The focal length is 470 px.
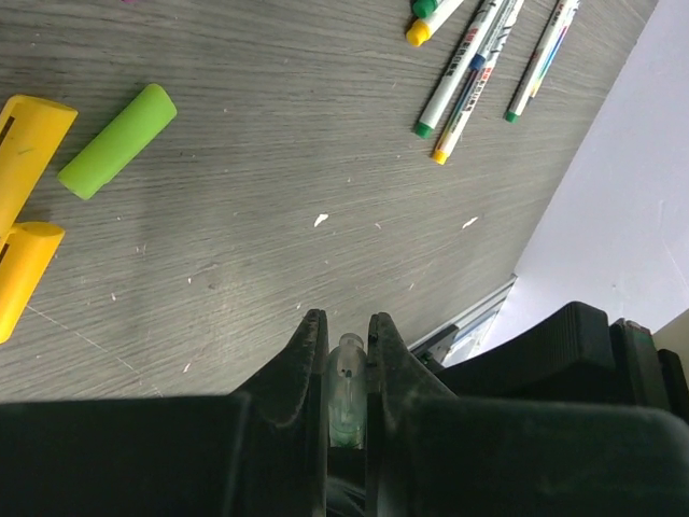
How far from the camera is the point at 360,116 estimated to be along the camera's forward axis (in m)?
0.242

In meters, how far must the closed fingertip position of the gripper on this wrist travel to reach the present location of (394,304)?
0.272

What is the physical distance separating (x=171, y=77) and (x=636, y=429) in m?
0.163

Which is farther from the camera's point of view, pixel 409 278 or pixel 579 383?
pixel 409 278

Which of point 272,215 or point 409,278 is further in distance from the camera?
point 409,278

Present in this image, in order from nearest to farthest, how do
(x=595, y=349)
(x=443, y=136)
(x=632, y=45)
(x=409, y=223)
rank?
(x=595, y=349), (x=443, y=136), (x=409, y=223), (x=632, y=45)

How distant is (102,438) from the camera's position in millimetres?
32

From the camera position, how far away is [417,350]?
1.748ft

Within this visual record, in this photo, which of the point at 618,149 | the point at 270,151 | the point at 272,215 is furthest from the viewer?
the point at 618,149

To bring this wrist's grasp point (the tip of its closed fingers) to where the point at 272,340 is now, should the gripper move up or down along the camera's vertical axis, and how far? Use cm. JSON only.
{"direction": "down", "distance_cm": 3.3}

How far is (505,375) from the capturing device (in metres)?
0.134

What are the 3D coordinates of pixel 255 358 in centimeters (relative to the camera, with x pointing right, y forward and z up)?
(-5.5, 29.0, -6.2)

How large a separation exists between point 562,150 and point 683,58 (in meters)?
0.177

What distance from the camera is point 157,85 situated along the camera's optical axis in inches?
5.75

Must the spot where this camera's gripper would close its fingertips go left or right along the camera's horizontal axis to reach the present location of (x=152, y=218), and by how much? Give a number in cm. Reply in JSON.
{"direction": "left", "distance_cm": 7.4}

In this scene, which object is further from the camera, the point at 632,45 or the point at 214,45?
the point at 632,45

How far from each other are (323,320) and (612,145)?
634 mm

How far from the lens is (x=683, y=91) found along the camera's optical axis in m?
0.559

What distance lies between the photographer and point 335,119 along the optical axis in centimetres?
22.7

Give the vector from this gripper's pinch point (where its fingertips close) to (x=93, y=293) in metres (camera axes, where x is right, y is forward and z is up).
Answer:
(-0.095, 0.028, 0.006)

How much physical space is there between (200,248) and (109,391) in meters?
0.078

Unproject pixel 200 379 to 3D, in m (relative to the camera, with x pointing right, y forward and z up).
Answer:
(-0.080, 0.259, -0.067)

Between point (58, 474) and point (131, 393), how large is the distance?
215 mm

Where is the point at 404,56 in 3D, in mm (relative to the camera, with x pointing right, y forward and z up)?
(31, 241, 105)

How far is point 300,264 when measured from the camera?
27.3 cm

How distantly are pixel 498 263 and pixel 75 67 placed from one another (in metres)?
0.579

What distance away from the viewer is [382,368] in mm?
92
